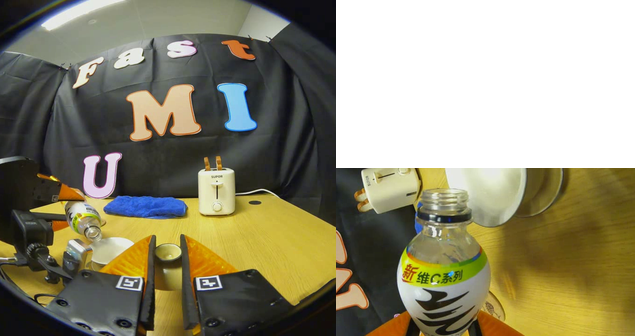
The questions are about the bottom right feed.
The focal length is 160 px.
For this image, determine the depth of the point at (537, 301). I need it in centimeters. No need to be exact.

21 centimeters, roughly.

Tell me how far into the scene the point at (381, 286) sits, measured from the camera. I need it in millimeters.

I'd say 491 millimeters.

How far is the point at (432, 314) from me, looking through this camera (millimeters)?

About 77 millimeters.

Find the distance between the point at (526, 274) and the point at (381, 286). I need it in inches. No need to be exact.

That's roughly 21 inches.

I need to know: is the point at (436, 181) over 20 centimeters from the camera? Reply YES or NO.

YES

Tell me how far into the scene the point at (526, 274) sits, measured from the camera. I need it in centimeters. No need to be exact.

That's 21 centimeters.

